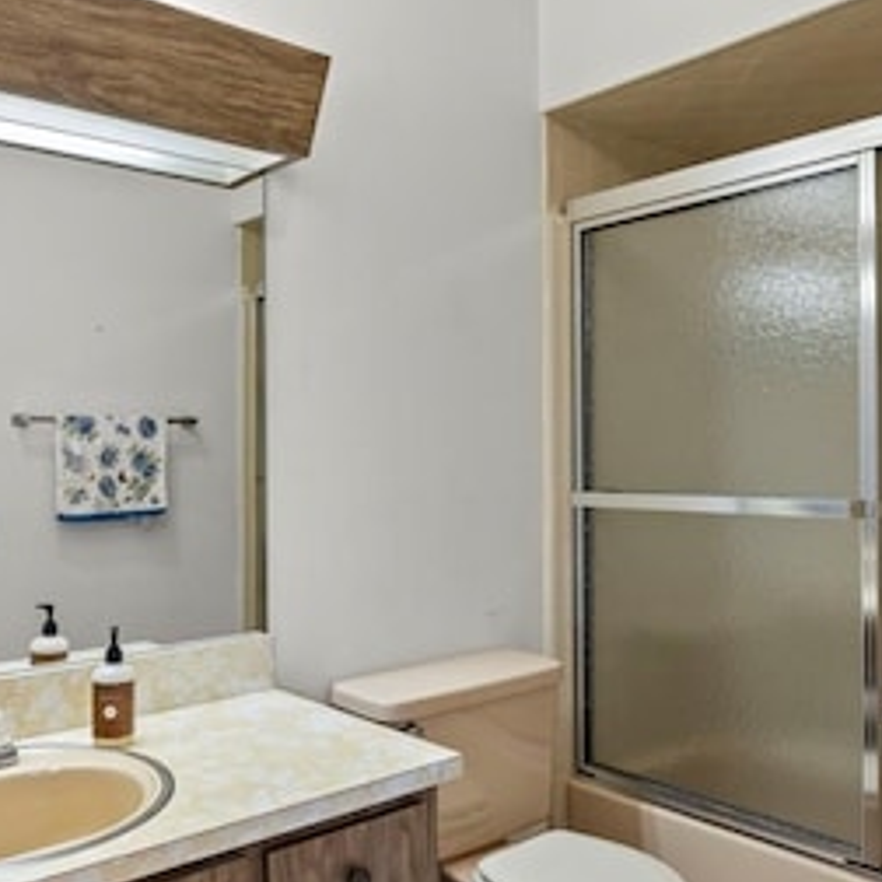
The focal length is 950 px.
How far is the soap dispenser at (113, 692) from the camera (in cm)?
165.8
